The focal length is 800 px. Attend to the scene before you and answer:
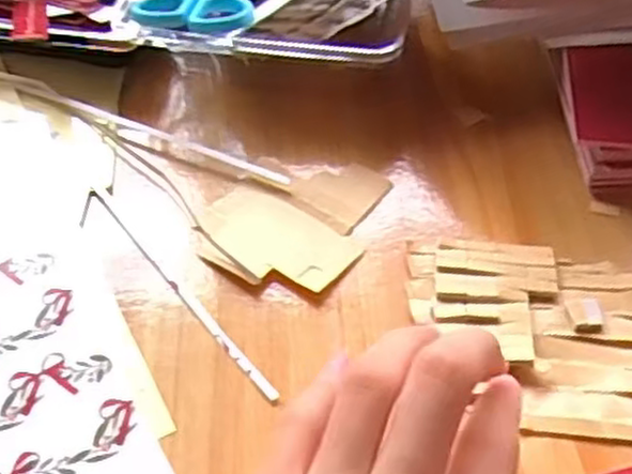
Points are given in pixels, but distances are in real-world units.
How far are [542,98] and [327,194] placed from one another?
10.4 centimetres

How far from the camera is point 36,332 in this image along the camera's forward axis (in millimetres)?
270

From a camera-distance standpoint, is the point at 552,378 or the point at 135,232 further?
the point at 135,232

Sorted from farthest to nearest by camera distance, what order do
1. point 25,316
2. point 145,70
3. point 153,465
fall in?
point 145,70, point 25,316, point 153,465

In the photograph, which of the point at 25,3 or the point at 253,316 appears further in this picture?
the point at 25,3

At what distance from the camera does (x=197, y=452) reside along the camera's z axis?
24.3cm

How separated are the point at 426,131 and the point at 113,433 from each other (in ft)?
0.570

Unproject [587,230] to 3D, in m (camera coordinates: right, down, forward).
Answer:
(0.099, -0.002, 0.297)

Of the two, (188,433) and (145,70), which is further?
(145,70)

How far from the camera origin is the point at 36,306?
27.7cm

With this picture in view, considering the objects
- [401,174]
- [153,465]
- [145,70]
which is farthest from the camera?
[145,70]

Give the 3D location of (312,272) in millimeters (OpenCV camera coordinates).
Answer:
(-1, 13, 283)

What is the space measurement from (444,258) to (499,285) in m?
0.021

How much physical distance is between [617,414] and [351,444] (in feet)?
0.334

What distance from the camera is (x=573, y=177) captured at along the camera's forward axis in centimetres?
31.2

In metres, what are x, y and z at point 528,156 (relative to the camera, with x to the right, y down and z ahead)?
(0.084, -0.032, 0.322)

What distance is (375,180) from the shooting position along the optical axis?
1.036ft

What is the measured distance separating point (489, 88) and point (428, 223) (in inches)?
3.21

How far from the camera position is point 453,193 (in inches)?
12.22

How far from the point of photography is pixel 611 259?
287 mm

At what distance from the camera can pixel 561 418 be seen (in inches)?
9.66

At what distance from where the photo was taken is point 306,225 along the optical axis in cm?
30.0

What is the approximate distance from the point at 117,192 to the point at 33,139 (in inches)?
1.97
